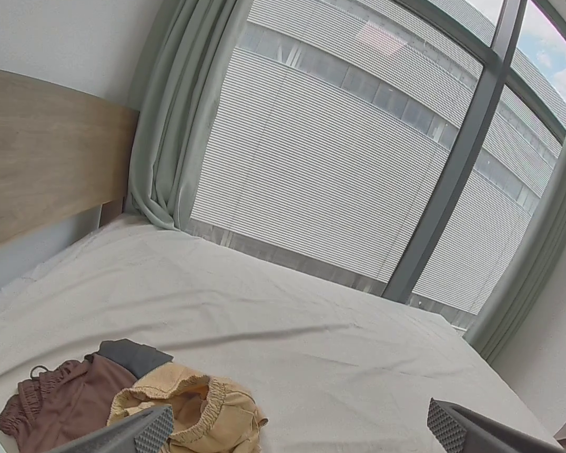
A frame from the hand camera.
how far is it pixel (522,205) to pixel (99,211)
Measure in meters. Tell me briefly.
Approximately 2.48 metres.
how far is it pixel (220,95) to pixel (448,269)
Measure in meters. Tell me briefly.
Approximately 1.62 metres.
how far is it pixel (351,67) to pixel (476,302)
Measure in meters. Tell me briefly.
Approximately 1.72 metres.
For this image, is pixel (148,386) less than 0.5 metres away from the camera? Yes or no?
yes
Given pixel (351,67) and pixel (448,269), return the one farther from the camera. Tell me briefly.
Pixel (448,269) is the more distant one.
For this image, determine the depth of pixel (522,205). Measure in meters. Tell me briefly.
1.49 metres, roughly.
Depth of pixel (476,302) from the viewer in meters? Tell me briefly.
Its depth is about 1.62 metres.
